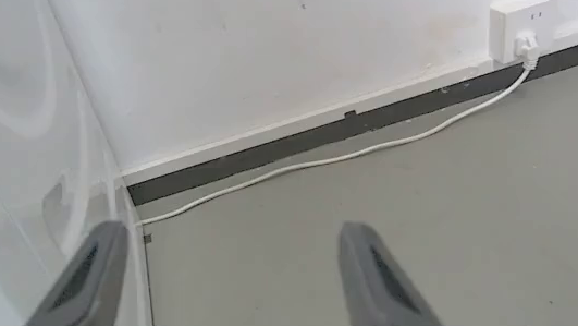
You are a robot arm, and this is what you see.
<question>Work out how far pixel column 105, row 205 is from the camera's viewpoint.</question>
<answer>Depth: 0.621 m.</answer>
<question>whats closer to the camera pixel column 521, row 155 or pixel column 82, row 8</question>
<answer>Pixel column 82, row 8, it seems.</answer>
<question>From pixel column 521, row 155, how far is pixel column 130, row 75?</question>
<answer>Best guess: 0.608 m.</answer>
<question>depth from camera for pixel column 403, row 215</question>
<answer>0.791 m from the camera.</answer>
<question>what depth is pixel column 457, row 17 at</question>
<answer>Looks like 0.915 m.</answer>
